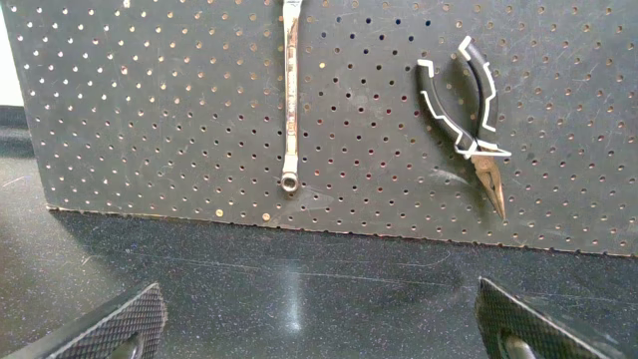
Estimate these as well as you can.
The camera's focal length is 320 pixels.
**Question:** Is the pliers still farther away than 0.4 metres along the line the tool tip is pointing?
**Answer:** no

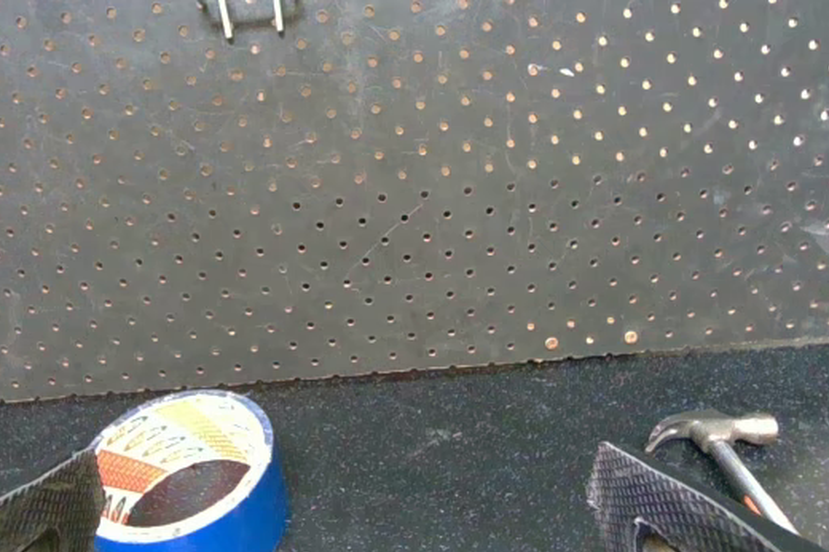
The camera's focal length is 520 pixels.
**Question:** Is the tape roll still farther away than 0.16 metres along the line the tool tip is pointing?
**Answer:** no

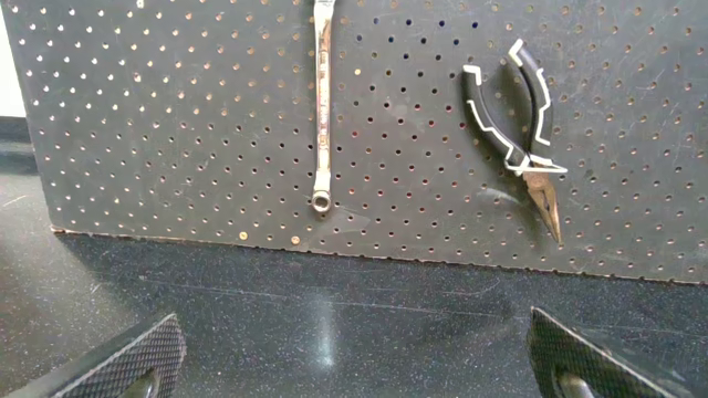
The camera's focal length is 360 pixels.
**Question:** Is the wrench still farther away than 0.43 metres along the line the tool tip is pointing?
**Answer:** no

